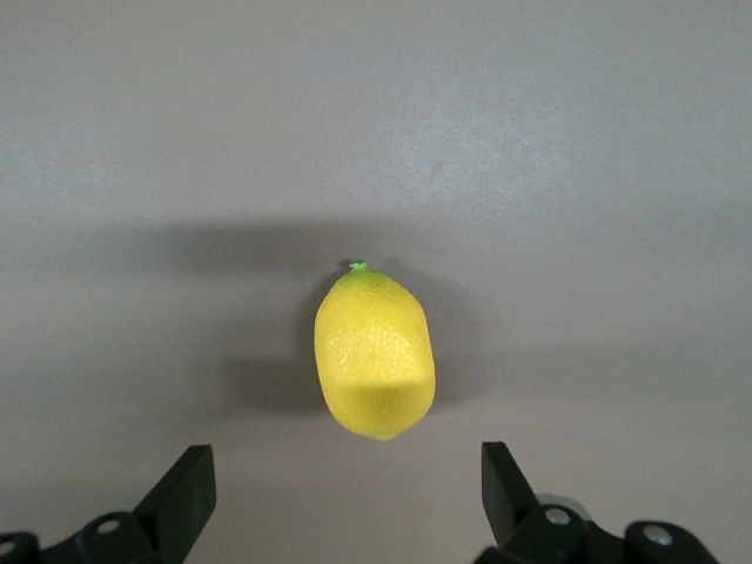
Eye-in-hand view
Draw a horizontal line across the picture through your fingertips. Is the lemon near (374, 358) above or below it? Above
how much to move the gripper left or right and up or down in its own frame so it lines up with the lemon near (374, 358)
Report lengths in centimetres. Right 0.9 cm, up 2.0 cm
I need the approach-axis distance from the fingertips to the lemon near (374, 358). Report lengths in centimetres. Roughly 4.6 cm
